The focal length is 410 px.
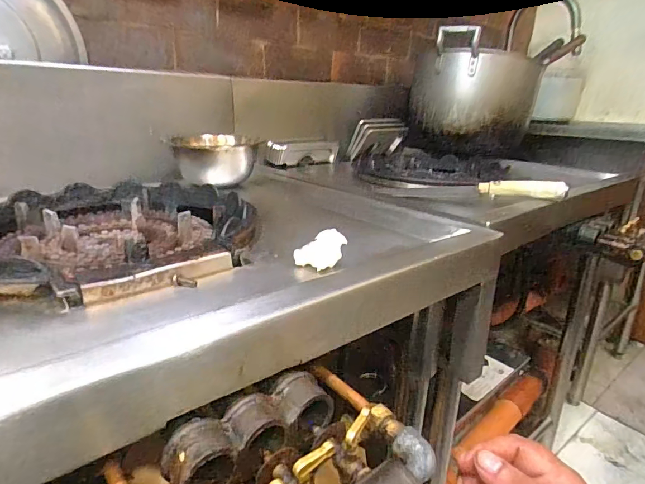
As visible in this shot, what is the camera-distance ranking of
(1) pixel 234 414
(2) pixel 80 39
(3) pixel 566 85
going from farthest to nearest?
(3) pixel 566 85 → (2) pixel 80 39 → (1) pixel 234 414

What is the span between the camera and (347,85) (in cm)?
111.7

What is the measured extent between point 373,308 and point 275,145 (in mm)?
674

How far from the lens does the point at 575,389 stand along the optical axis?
143.4 cm

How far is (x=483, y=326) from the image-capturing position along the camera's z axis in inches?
18.82

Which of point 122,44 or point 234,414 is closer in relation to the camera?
point 234,414

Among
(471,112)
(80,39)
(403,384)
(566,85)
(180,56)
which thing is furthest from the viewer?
(566,85)

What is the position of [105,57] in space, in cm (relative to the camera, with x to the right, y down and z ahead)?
(-39.8, -33.8, 75.0)

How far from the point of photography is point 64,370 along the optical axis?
211mm

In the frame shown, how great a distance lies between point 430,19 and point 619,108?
0.835 metres

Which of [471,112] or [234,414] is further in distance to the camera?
[471,112]

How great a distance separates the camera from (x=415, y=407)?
0.504m

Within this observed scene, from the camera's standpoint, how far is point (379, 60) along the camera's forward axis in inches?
46.89

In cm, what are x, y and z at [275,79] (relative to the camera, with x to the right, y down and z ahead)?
(-11.6, -40.3, 101.3)

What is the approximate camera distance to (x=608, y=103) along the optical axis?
1518 mm

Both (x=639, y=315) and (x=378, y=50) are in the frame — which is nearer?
(x=378, y=50)

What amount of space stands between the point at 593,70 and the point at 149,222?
71.89 inches

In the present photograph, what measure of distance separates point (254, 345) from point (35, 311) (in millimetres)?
178

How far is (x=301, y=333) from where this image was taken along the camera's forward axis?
289mm

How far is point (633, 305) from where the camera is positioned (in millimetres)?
1730

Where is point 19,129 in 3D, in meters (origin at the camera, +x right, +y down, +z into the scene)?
(-0.495, -0.184, 0.670)

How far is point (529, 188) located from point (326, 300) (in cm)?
44.5

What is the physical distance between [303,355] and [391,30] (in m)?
1.123
